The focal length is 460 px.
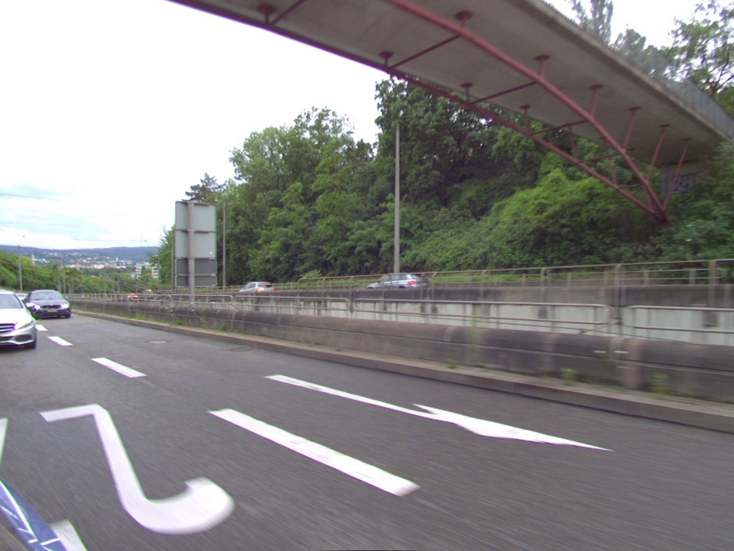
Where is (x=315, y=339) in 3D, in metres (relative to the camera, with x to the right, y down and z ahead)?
(-1.13, 1.39, 10.21)

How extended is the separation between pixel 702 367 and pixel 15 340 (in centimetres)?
1425

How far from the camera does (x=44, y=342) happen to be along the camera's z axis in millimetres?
13486

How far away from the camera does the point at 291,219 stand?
4387 cm

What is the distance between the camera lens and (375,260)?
38.0 metres

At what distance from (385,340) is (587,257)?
1849 cm

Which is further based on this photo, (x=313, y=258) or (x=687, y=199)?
(x=313, y=258)

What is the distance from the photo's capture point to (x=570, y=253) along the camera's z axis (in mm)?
24143

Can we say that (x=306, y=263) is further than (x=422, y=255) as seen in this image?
Yes

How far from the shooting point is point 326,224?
40.2 meters

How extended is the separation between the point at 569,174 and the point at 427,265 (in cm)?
1105

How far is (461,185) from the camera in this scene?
4267 cm

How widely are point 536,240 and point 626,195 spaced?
4.92 meters

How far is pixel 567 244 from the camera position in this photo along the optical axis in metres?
24.0

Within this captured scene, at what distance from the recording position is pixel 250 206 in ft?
209

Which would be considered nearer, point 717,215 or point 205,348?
point 205,348

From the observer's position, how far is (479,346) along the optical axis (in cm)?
716

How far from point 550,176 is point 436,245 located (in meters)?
9.00

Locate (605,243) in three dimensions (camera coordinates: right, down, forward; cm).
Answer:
(1253, -165, 2379)

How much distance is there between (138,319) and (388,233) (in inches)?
832

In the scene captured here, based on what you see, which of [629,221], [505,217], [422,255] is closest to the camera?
[629,221]

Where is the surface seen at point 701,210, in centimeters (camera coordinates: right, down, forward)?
(1574, -295, 2123)

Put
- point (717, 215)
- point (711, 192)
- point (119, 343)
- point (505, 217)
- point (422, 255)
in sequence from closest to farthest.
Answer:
point (119, 343), point (717, 215), point (711, 192), point (505, 217), point (422, 255)
